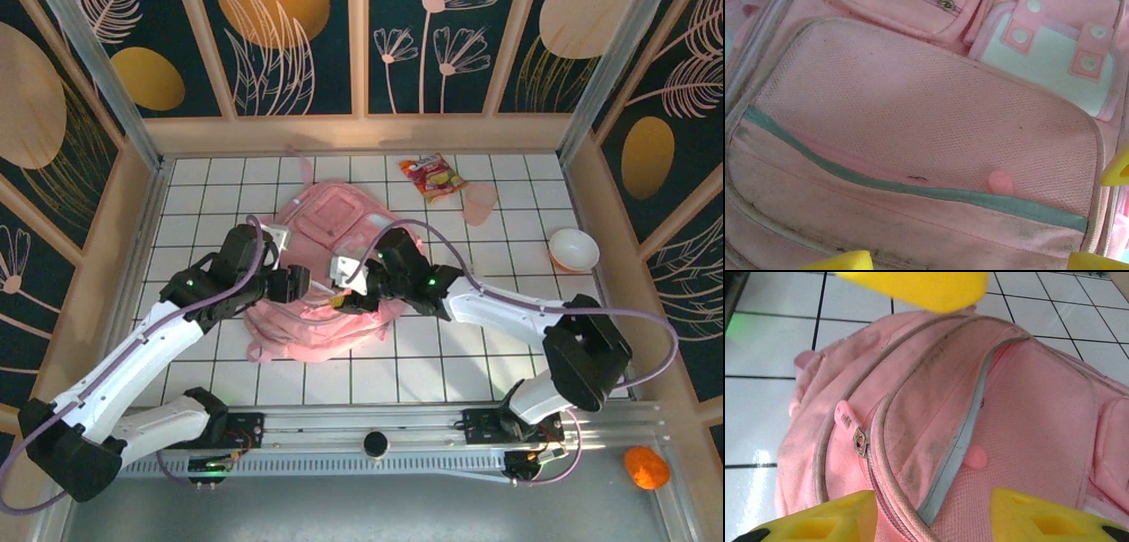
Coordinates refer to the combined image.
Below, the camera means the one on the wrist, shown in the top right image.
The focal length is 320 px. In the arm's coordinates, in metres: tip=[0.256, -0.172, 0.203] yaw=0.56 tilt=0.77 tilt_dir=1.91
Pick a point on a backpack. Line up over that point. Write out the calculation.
Backpack: at (924, 115)
Where the gripper would land: (936, 257)
Gap right in the image ≈ -0.007 m
Gap up in the image ≈ 0.086 m
Image right, in the arm's axes = (cos(yaw), sin(yaw)) = (cos(0.56), sin(0.56)) = (0.847, 0.531)
Image up, in the arm's axes = (-sin(yaw), cos(yaw)) = (-0.531, 0.847)
Move = gap right · image right + gap up · image up = -0.007 · (0.847, 0.531) + 0.086 · (-0.531, 0.847) = (-0.052, 0.069) m
Goal = tip + move = (0.256, -0.172) + (-0.052, 0.069) = (0.204, -0.103) m
Distance to move = √((-0.052)² + 0.069²) = 0.086 m
Lined up before the move (within 0.02 m)? 0.086 ≥ 0.02, so no
